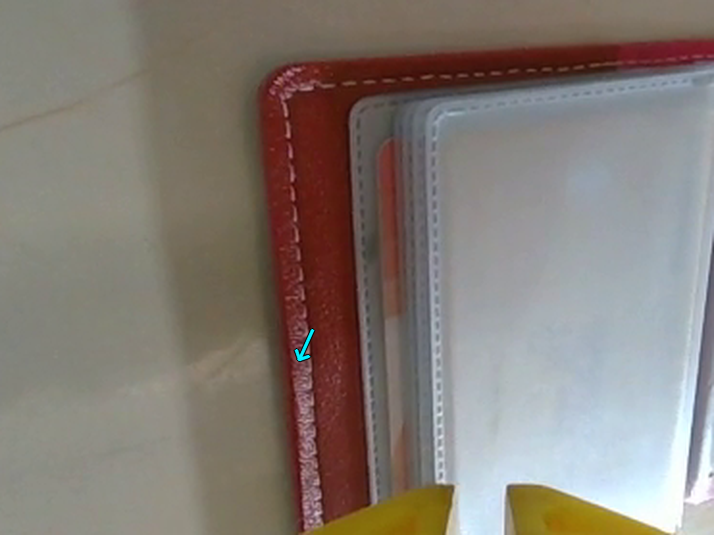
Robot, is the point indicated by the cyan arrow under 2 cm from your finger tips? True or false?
false
